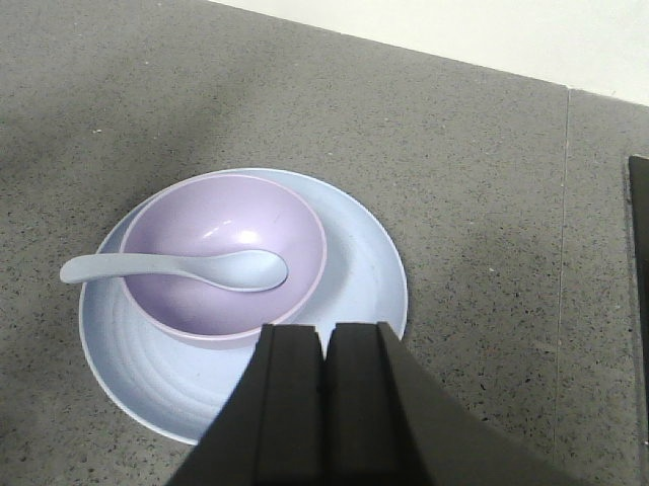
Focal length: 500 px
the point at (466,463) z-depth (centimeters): 7
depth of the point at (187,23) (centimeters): 61
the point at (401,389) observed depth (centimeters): 9
